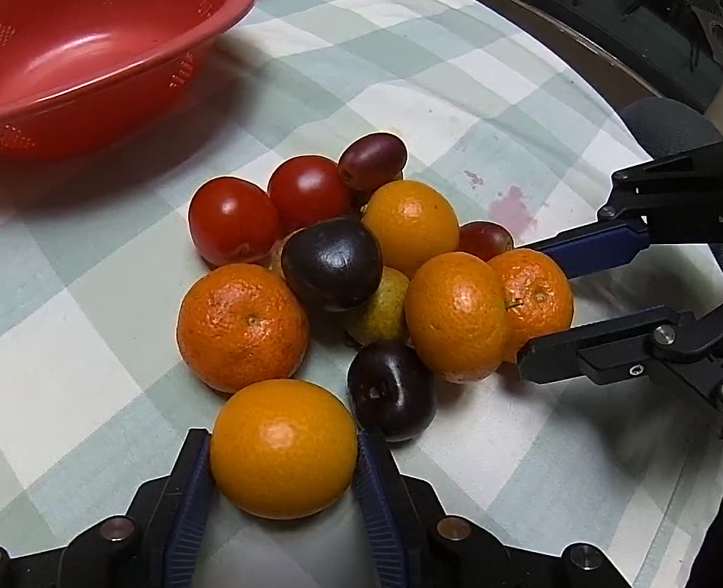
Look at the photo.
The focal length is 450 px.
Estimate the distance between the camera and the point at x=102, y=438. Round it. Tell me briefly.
Looks like 12cm.
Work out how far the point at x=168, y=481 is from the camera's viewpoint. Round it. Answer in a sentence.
The camera is 9cm from the point at x=168, y=481.
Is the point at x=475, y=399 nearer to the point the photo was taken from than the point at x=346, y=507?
No
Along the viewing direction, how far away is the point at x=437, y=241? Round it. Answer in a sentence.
That's 15cm.
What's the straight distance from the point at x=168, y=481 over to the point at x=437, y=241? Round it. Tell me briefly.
Roughly 11cm in a straight line.
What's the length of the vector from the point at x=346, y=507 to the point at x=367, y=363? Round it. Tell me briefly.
About 4cm.
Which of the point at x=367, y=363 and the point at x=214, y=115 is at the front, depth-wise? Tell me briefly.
Looks like the point at x=367, y=363.
